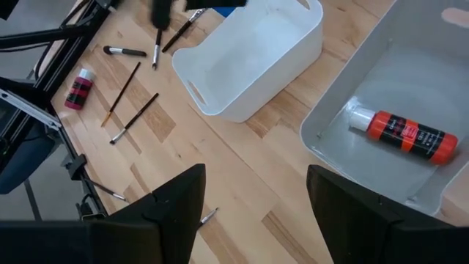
- how far left or right do the fingers have to go to be in line with the white cap near (362, 114)
A) left 14.1 cm
B) right 14.1 cm
- B) right 14.1 cm
- how far left or right do the fingers have to go to be in line with the red bottle near (419, 139)
A) left 18.3 cm
B) right 18.3 cm
- B) right 18.3 cm
